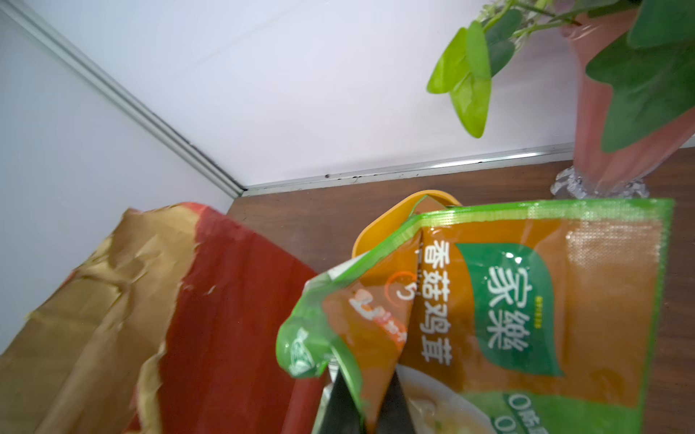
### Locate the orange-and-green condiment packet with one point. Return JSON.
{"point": [527, 301]}

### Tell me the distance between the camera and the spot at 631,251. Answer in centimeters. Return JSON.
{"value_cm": 8.8}

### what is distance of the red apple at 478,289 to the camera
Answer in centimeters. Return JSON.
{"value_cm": null}

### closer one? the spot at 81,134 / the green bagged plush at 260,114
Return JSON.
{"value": null}

